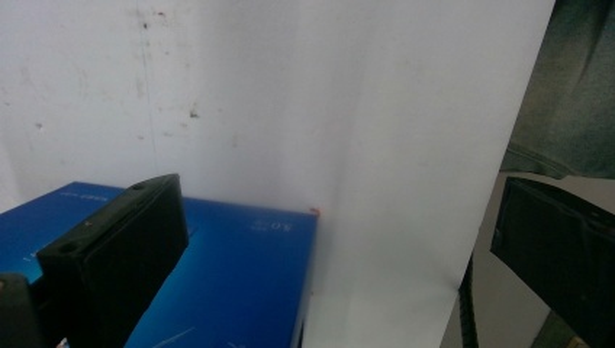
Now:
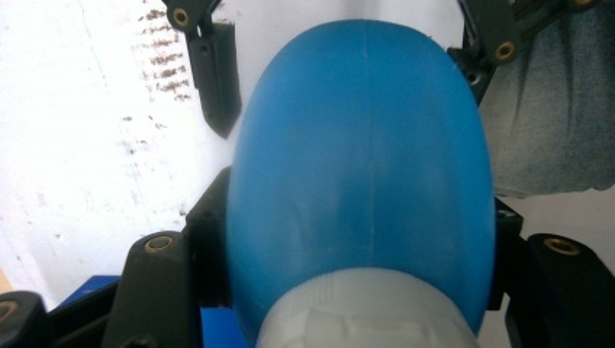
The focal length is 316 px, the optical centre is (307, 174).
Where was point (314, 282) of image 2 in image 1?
out of view
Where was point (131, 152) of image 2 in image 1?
[144, 27]
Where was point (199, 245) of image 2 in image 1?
moved
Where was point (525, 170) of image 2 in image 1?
[580, 137]
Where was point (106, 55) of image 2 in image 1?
out of view
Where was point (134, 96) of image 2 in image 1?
out of view
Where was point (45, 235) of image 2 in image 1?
[24, 123]
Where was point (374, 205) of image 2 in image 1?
out of view
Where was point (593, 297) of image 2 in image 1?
on the gripper
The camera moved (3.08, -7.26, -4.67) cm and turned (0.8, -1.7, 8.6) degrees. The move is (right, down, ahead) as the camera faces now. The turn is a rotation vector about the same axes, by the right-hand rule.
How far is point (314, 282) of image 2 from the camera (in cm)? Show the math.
Same point in image 1: out of view, so can't triangulate
Estimated depth: about 6.1 cm
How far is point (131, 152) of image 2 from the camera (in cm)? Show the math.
Same point in image 1: (144, 27)
Lens distortion: small
Corrected for the turn = (144, 27) rotated by (-0.8, 1.7, -8.6) degrees = (137, 59)
Parallax in y = 59 - 152 = -93 px
Pixels from centre = 59 - 174 = -115 px
Depth = (focal length * move down - pixels from centre * move ahead) / parallax = (316 * (-7.26) - (-115) * (-4.67)) / (-93) = (-2294.16 - 537.05) / (-93) = -2831.21 / (-93) = 30.4 cm
